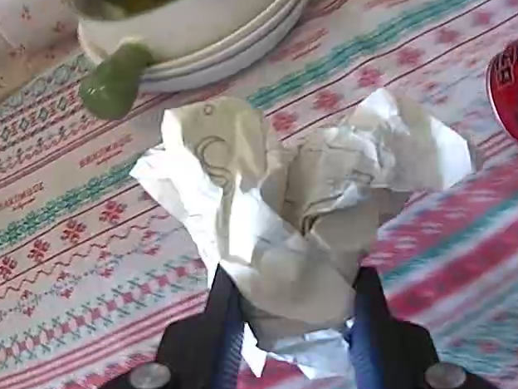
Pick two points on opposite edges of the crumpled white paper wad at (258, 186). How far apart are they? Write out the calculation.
Real size ≈ 5.9 cm
Endpoints: (161, 123), (365, 257)
Size in pixels = √((365 - 161)² + (257 - 123)²) = 244 px
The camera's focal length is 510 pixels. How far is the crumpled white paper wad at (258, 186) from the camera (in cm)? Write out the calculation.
Distance from the camera = focal length × real size / size in pixels = 510 × 5.9 / 244 = 12.3 cm
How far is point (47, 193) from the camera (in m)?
0.300
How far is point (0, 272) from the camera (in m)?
0.274
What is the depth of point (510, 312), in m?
0.201
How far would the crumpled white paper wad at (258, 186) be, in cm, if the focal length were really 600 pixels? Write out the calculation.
Distance from the camera = focal length × real size / size in pixels = 600 × 5.9 / 244 = 14.5 cm
